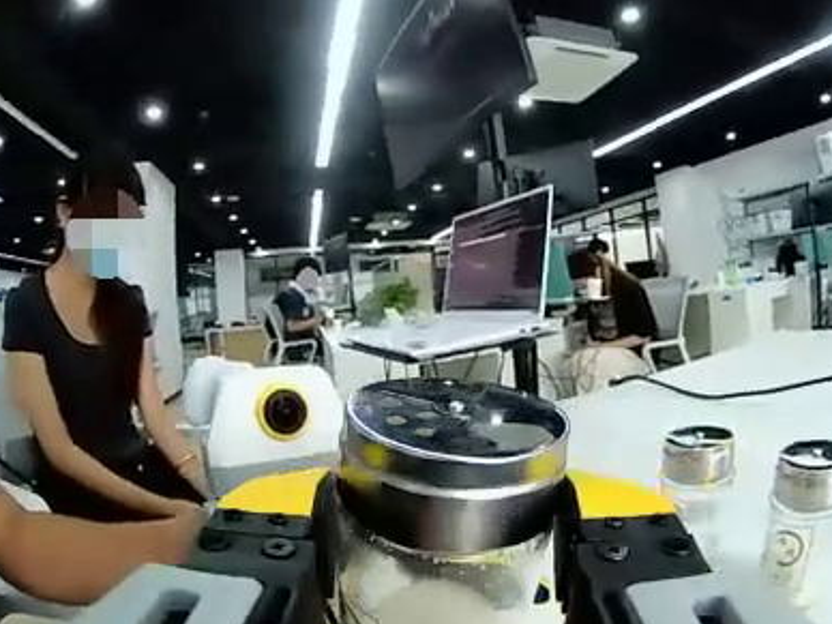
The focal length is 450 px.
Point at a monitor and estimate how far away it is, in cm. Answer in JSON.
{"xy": [496, 266], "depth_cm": 86.2}
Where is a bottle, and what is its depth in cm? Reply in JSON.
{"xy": [796, 507], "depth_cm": 13.8}
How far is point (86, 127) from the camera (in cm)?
329.3
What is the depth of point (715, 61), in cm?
338.1
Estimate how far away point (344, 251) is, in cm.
439.8
